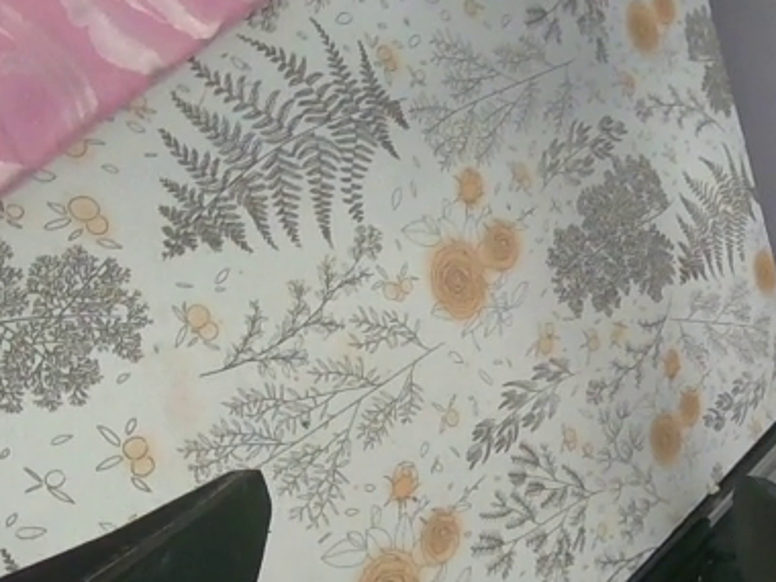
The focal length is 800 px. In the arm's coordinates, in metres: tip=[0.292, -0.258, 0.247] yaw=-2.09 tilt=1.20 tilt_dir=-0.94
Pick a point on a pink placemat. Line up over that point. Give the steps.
Pink placemat: pixel (23, 13)
Spot straight below the gripper: (75, 494)
Offset right in the picture ≈ -0.039 m
Offset up in the picture ≈ 0.171 m
Picture right, in the arm's axes = (cos(yaw), sin(yaw)) = (cos(-2.09), sin(-2.09)) = (-0.496, -0.868)
Picture up, in the arm's axes = (-sin(yaw), cos(yaw)) = (0.868, -0.496)
Move = offset right × picture right + offset up × picture up = -0.039 × (-0.496, -0.868) + 0.171 × (0.868, -0.496) = (0.168, -0.051) m
New position = tip + move = (0.292, -0.258) + (0.168, -0.051) = (0.460, -0.309) m
Distance to move = √(0.168² + (-0.051)²) = 0.176 m
Lined up already (within 0.02 m)? 0.176 ≥ 0.02, so no
